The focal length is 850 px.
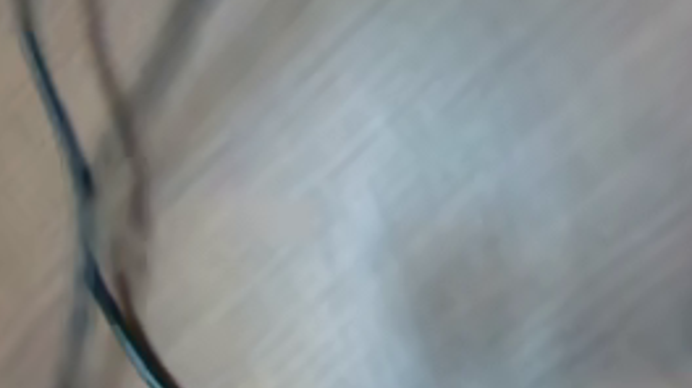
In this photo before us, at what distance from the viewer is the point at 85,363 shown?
25.3 cm

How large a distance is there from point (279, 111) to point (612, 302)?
3.89 inches

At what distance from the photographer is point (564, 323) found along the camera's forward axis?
21.2 centimetres

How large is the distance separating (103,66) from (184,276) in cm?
6.6

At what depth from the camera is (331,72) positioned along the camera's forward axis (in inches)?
8.94

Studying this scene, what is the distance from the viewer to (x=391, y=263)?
0.22 metres

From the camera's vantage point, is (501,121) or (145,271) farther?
(145,271)

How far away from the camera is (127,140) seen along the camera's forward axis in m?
0.25

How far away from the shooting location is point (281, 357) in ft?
0.77

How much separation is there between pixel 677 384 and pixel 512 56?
88 millimetres

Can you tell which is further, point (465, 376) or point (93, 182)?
point (93, 182)

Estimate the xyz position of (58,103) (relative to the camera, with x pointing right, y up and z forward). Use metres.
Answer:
(-0.087, 0.027, 0.252)

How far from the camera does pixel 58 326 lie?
255 mm

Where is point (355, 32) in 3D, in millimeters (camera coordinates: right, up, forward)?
(2, 42, 225)

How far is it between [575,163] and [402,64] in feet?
0.17

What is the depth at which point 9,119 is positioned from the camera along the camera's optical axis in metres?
0.26

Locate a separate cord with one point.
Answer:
(77, 169)

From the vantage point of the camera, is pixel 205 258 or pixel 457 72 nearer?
pixel 457 72
